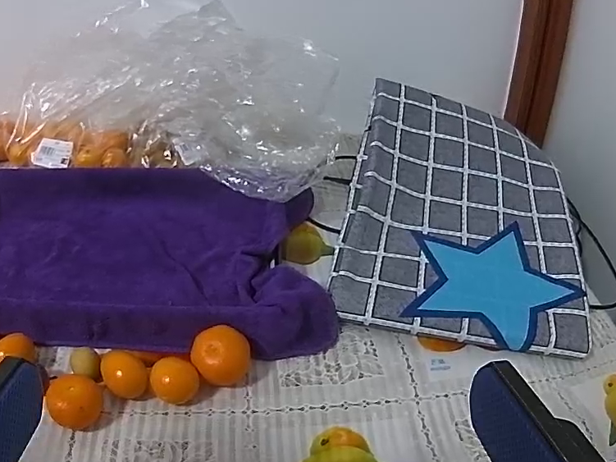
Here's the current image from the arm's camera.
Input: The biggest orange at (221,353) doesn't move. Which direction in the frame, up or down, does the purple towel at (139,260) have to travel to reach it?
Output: down
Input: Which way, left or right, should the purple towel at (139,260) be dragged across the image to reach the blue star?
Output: right
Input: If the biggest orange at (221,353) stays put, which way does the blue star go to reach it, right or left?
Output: left
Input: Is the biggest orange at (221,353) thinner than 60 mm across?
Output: yes
